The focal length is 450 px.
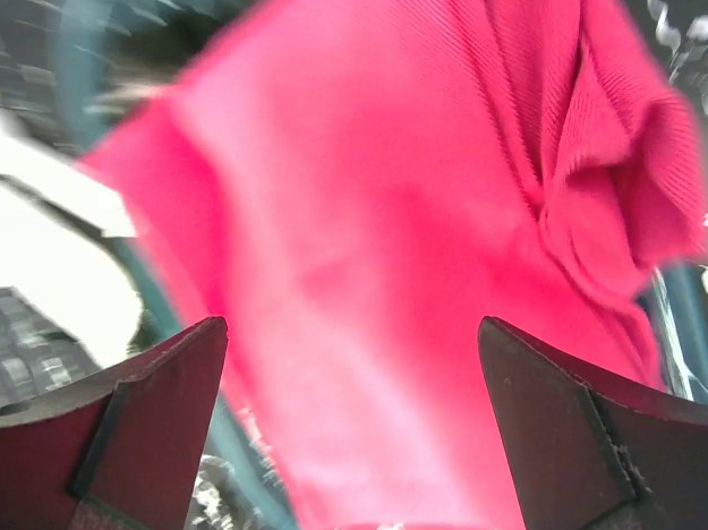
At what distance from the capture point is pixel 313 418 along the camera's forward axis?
0.242 m

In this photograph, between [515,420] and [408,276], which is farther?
[408,276]

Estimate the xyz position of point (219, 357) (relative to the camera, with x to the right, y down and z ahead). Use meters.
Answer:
(-0.043, 0.029, 0.141)

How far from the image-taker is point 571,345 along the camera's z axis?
0.167 meters

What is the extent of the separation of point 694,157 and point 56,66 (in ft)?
1.449

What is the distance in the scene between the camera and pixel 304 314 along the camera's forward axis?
221 mm

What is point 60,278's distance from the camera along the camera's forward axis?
0.416 m

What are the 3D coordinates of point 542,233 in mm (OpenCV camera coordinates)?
(75, -12, 175)

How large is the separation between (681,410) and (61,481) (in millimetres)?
97

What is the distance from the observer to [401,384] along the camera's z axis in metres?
0.197

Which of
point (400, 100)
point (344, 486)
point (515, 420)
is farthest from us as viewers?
point (344, 486)

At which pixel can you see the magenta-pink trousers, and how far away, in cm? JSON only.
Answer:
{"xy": [420, 220], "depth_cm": 18.5}

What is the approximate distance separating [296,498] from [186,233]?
0.169m

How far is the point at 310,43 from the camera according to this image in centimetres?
16.8

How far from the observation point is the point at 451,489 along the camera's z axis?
0.200m

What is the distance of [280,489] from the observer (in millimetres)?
267

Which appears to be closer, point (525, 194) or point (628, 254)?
point (628, 254)
